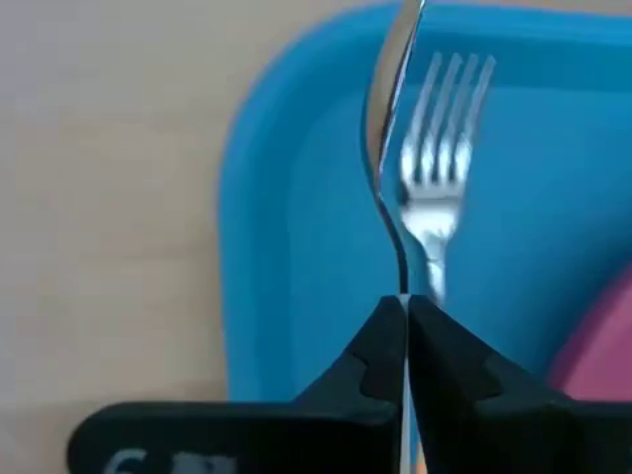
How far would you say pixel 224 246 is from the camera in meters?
0.141

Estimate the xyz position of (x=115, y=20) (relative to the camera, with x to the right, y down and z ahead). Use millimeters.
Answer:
(-66, -72, 147)

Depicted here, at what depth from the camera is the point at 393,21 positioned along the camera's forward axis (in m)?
0.138

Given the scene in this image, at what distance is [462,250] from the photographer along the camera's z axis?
17.1cm

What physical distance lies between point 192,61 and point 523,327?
16.7cm

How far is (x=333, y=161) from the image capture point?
160 millimetres

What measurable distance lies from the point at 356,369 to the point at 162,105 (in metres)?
0.122

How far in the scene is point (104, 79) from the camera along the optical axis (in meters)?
0.148

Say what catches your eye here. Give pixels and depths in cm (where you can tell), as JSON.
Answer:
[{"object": "spoon", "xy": [382, 111]}, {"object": "fork", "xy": [439, 157], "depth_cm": 16.4}]

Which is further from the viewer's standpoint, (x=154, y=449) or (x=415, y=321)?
(x=415, y=321)

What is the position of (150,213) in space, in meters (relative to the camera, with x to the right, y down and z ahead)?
(-0.057, -0.008, 0.153)

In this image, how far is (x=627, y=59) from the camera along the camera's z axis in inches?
6.21

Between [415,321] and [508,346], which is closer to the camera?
[415,321]

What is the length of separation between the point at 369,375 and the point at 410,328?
2.5cm

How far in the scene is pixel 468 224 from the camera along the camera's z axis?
0.563 feet

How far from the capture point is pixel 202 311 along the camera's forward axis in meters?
0.158

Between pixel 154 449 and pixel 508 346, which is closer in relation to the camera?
pixel 154 449

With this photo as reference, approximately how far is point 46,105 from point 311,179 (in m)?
0.089
